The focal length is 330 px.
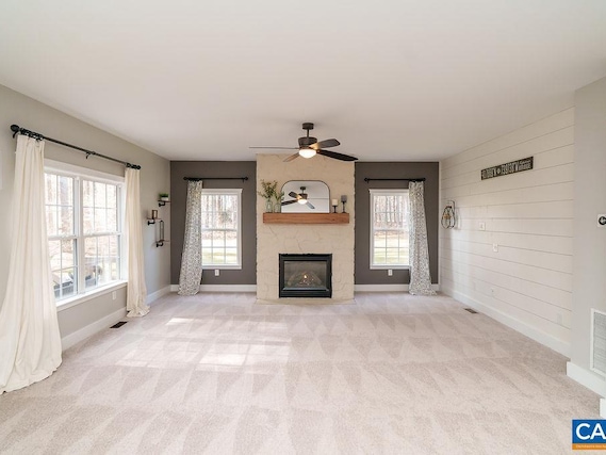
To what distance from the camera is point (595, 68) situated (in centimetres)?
281

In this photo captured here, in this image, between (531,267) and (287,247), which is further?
(287,247)

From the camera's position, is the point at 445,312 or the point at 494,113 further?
the point at 445,312

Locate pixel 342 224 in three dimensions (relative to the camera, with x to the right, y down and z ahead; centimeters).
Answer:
(75, -6, 634)

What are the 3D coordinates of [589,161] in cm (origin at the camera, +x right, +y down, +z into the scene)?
(267, -62, 309)

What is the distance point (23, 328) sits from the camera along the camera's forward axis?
3.20 metres

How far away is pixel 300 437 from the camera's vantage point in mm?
2371

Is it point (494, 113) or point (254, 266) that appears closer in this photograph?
point (494, 113)

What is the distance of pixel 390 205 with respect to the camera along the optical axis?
286 inches

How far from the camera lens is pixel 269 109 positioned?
12.4ft

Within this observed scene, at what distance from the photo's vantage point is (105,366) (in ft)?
11.4

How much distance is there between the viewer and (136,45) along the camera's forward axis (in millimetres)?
2410

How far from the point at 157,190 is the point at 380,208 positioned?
15.1 feet

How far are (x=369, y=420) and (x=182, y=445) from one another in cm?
136

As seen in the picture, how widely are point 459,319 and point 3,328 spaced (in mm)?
5596

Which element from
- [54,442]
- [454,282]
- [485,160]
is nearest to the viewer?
[54,442]

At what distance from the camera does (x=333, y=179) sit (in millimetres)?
6321

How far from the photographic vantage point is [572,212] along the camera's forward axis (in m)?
3.63

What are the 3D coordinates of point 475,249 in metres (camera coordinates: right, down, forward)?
(2.97, 0.38, 5.70)

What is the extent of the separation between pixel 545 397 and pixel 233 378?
2.79m

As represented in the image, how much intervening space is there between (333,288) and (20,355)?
4537 mm

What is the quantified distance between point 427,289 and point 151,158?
19.7ft

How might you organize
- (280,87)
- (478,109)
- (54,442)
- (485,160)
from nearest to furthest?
1. (54,442)
2. (280,87)
3. (478,109)
4. (485,160)
